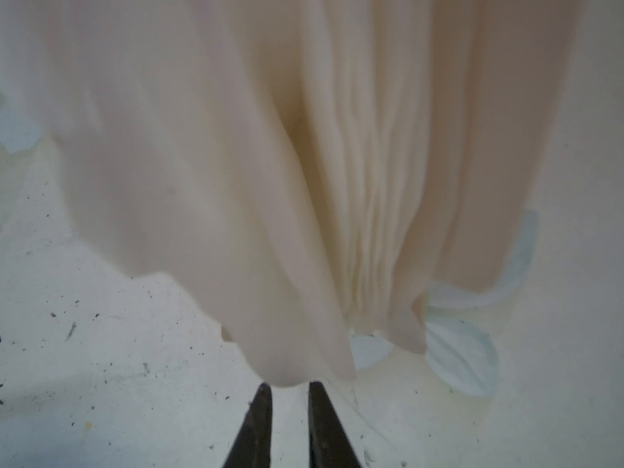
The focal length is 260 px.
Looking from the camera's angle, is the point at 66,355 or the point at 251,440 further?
the point at 66,355

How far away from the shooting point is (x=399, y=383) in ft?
0.430

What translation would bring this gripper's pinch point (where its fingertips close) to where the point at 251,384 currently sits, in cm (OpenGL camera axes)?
(-2.3, -1.9, -4.1)

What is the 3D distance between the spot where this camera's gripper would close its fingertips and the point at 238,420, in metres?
0.062

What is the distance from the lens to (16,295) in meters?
0.139

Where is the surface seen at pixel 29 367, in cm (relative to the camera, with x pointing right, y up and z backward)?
(-16.6, -7.3, -13.5)

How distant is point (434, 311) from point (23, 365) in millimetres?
232

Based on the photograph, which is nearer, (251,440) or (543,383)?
(251,440)

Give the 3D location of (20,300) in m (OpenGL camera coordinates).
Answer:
(-0.173, -0.036, -0.138)

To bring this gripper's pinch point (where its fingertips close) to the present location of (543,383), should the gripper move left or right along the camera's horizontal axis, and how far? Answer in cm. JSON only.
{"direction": "right", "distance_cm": 11.8}

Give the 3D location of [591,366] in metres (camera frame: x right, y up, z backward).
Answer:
(0.129, -0.058, -0.131)

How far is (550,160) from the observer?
13.9 cm

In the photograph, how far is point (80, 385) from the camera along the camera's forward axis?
13.4 cm

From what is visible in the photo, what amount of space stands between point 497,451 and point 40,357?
0.249 m

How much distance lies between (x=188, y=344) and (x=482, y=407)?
0.151 m

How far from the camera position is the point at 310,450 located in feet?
0.275

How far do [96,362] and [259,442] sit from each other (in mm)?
132

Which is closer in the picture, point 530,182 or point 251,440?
point 251,440

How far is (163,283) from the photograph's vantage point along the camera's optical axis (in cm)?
13.7

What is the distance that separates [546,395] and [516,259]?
2.40 inches

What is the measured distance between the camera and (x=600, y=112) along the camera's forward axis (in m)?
0.140

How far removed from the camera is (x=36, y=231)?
0.141 metres

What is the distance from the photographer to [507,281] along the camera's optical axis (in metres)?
0.134

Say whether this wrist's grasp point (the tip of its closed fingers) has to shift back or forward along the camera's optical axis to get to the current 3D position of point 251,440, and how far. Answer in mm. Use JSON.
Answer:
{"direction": "back", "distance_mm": 27}

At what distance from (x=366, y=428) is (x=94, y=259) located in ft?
0.559
